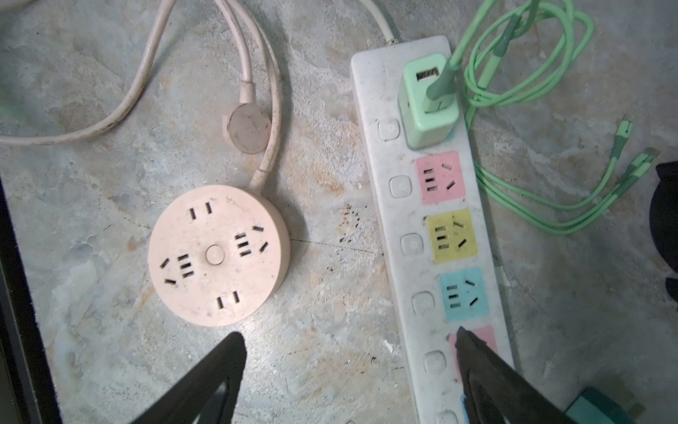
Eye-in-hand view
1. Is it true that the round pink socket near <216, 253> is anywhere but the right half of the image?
Yes
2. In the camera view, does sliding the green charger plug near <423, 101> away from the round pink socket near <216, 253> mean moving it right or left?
Right
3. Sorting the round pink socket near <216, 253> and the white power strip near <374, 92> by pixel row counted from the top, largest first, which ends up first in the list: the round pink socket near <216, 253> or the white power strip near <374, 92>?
The round pink socket
